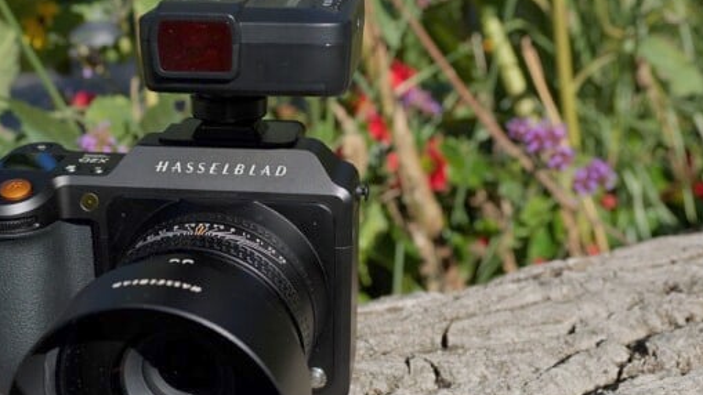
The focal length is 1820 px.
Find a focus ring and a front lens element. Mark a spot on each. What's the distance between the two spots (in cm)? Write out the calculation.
Focus ring: pixel (239, 250), depth: about 64.4 cm
Front lens element: pixel (177, 384), depth: about 65.2 cm
Gap across the image: about 5.3 cm
Depth gap = 65.2 - 64.4 = 0.8 cm
Total distance = sqrt(gap across the image^2 + depth gap^2) = sqrt(5.3^2 + 0.8^2) = 5.4 cm
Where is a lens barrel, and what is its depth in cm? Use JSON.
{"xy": [174, 390], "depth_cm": 65.2}
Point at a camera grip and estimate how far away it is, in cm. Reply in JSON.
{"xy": [29, 289], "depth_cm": 69.8}
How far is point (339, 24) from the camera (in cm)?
64.5
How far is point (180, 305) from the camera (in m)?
0.587
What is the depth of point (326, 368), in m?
0.701
